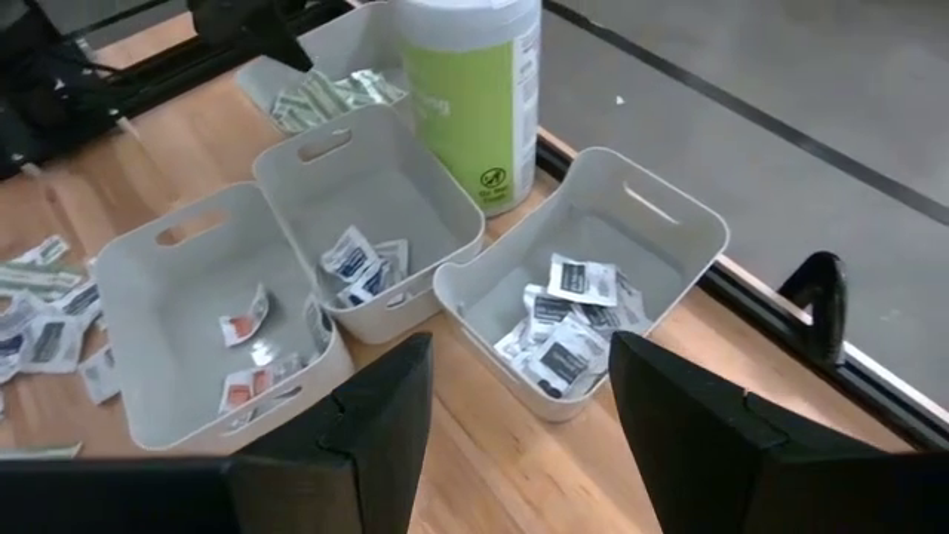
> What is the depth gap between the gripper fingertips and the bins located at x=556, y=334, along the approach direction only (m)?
0.238 metres in the pointing direction.
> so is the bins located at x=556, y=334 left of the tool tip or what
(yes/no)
No
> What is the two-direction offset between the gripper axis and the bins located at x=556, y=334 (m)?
Move 0.047 metres right and 0.126 metres down.
